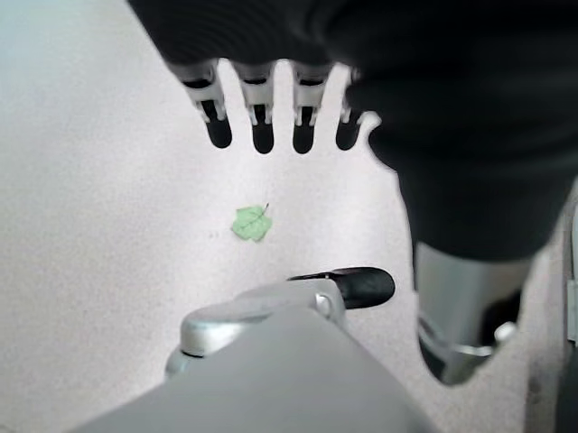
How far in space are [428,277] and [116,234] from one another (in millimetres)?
593

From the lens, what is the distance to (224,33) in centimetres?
7.6

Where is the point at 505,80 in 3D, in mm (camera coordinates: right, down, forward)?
(35, -25, 46)

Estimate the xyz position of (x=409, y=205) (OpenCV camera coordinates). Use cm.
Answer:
(2.9, -0.7, 7.2)

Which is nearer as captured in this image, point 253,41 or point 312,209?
point 253,41

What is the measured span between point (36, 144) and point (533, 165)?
83.7 cm

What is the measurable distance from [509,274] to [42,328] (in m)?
0.664

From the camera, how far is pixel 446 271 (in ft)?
0.242

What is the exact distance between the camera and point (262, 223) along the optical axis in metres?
0.537

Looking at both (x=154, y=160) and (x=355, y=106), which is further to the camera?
(x=154, y=160)

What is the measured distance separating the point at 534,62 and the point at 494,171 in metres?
0.019

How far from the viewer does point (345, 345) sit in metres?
0.152

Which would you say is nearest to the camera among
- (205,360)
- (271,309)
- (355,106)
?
(355,106)

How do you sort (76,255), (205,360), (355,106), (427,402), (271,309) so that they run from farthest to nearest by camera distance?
(76,255) → (427,402) → (271,309) → (205,360) → (355,106)

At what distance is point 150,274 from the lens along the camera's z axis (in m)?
0.514

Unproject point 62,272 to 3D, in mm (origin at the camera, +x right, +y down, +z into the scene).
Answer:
(-423, 74, 521)

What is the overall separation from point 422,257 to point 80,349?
0.594 m

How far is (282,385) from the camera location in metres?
0.116

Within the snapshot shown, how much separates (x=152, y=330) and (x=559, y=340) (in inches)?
26.40

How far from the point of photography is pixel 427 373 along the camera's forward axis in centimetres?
45.9

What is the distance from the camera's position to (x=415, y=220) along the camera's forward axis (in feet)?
0.237

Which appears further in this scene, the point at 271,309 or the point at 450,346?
the point at 271,309

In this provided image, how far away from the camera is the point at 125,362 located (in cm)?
47.1
